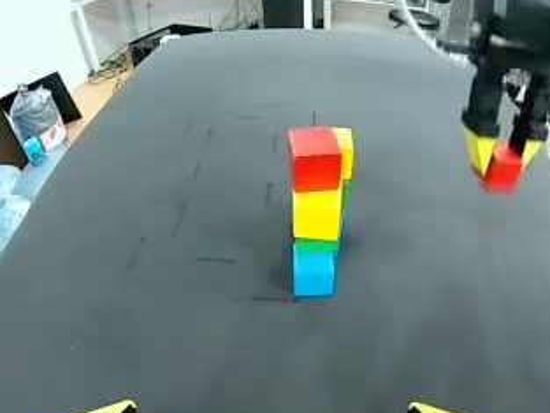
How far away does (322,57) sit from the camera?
63.4 centimetres

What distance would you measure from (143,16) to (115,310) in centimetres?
346.2

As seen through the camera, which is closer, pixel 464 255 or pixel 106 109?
pixel 464 255

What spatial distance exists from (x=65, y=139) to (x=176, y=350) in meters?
2.076

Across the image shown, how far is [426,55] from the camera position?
0.656m

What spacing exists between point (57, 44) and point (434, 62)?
268.3 centimetres

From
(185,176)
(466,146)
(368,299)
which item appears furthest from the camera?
(466,146)

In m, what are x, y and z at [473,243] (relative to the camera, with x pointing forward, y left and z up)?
(0.316, -0.189, -0.028)

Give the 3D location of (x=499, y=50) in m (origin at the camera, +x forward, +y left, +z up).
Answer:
(0.198, -0.147, 0.111)

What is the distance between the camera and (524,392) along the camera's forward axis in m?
0.209

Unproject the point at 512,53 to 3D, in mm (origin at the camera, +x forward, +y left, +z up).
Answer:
(198, -157, 111)

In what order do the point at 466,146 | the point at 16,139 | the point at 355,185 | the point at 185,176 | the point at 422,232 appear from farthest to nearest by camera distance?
the point at 16,139 > the point at 466,146 > the point at 185,176 > the point at 355,185 > the point at 422,232

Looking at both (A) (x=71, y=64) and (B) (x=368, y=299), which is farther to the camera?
(A) (x=71, y=64)

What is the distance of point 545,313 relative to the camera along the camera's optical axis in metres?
0.255

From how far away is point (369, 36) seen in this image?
2.404ft

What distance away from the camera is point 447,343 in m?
0.247

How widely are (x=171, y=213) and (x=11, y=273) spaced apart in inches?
7.53

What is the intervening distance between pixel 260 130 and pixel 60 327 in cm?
31.9

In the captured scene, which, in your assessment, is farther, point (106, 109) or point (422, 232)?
point (106, 109)

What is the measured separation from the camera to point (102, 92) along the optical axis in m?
2.366

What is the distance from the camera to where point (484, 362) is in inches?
9.12

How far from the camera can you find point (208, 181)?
15.42 inches

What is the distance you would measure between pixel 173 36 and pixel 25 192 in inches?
79.97
